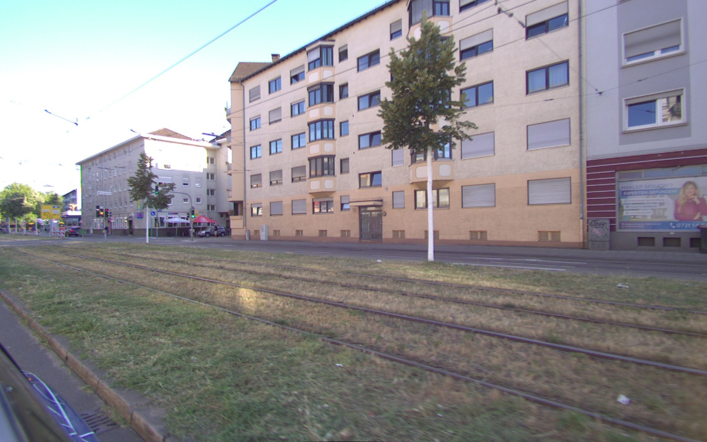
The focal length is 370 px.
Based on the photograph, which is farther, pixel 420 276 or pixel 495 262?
pixel 495 262

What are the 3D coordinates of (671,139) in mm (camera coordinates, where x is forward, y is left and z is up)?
(15055, -13277, 3188)

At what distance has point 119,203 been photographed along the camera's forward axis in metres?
62.7

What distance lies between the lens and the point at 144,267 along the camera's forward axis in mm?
14619

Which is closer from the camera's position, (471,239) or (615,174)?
(615,174)

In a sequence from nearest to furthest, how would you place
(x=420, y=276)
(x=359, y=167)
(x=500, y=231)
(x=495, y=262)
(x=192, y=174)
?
(x=420, y=276) → (x=495, y=262) → (x=500, y=231) → (x=359, y=167) → (x=192, y=174)

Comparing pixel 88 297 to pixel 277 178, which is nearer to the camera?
pixel 88 297

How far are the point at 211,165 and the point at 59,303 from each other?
62960mm

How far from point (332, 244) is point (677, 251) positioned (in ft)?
65.3

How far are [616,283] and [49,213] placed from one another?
59.8 m

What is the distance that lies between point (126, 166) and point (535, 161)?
204 ft

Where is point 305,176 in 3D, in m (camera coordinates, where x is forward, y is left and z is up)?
(30.75, 3.56, 3.54)

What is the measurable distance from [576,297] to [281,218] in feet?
91.1

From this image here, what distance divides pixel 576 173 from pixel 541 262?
494cm

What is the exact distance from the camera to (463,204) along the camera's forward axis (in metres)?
21.2

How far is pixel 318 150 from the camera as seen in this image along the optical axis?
2842cm

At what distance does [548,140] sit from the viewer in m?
18.2

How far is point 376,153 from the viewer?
25535 mm

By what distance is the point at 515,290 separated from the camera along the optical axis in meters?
8.07

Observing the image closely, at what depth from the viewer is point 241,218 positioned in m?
41.2

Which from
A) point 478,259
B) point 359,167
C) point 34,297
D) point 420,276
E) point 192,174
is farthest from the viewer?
point 192,174

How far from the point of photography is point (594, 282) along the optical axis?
29.3 ft

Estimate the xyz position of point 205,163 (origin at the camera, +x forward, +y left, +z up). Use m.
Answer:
(62.54, 24.26, 9.27)
